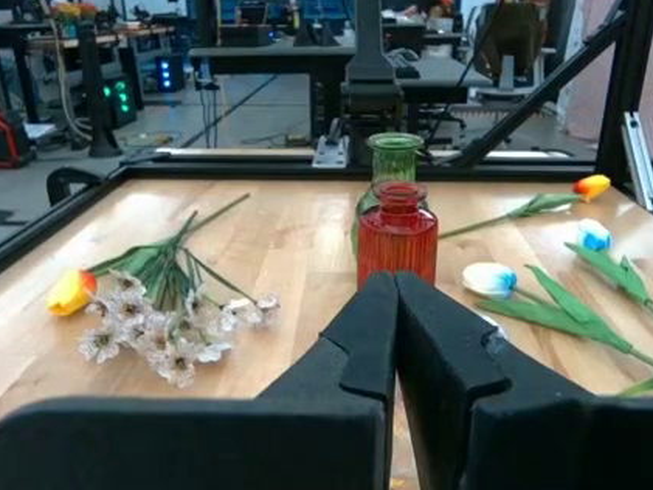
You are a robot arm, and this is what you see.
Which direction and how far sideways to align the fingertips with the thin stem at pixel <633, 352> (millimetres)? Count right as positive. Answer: 199
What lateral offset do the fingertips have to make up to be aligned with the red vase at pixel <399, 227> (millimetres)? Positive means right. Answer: 22
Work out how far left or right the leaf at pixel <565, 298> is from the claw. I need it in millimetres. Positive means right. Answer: 169
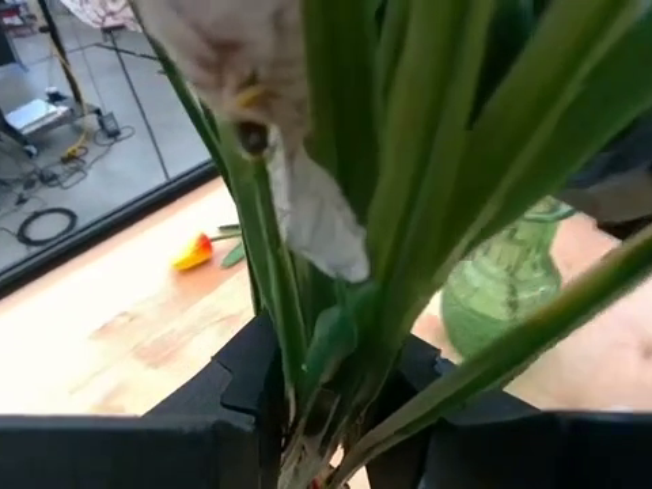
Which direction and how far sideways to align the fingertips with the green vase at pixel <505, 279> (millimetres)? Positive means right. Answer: 143
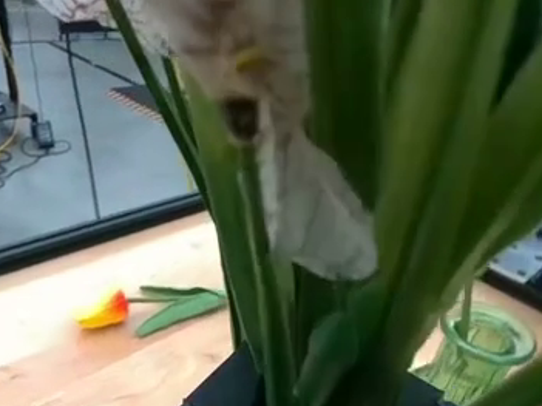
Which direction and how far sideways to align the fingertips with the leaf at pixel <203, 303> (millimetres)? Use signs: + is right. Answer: -52
